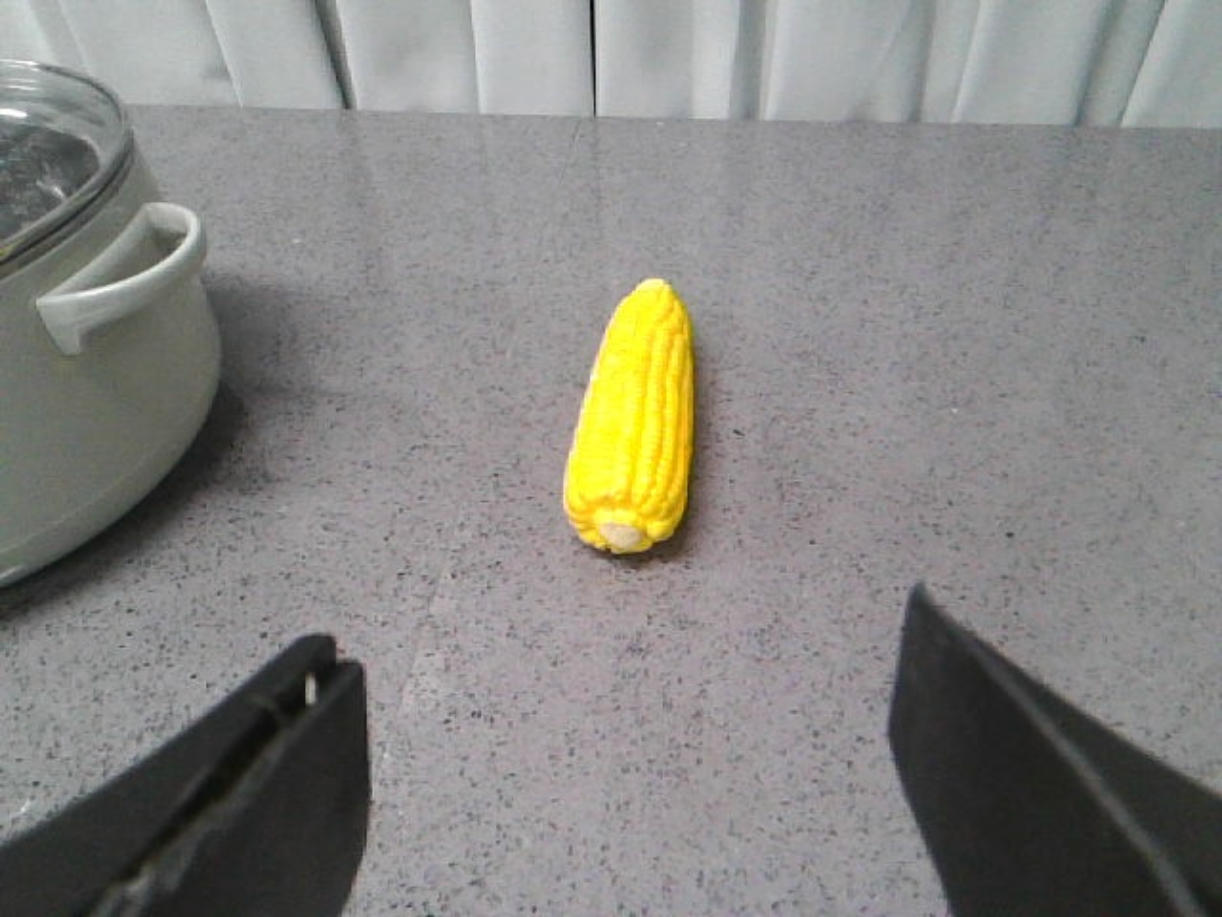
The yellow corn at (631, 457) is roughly 48mm across.
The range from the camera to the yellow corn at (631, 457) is 376mm.
